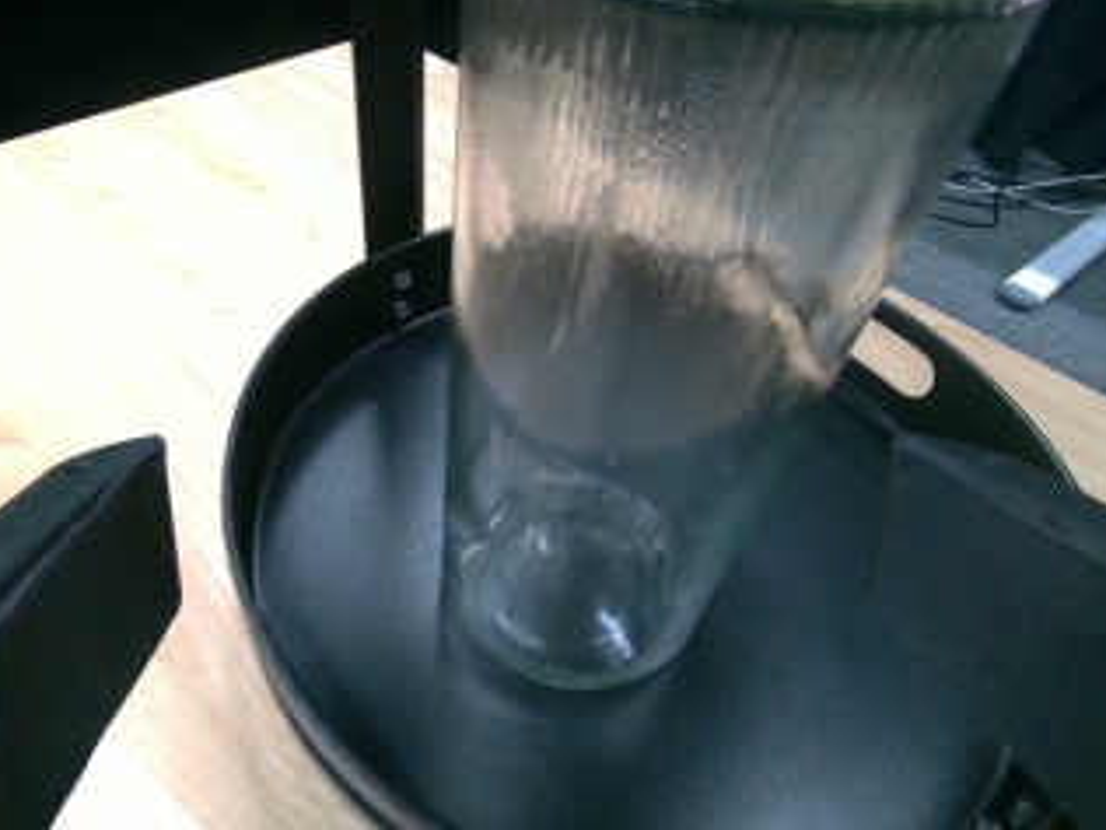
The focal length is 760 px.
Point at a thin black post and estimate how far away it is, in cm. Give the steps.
Position in the image: (386, 110)
Edge pixels: (358, 122), (421, 122)
Size in pixels = 421 − 358 = 63 px
Real size ≈ 2.2 cm
Distance = focal length × real size / size in pixels = 760 × 2.2 / 63 = 26.5 cm
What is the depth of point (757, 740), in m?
0.207
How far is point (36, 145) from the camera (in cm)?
41.2
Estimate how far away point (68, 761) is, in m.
0.068
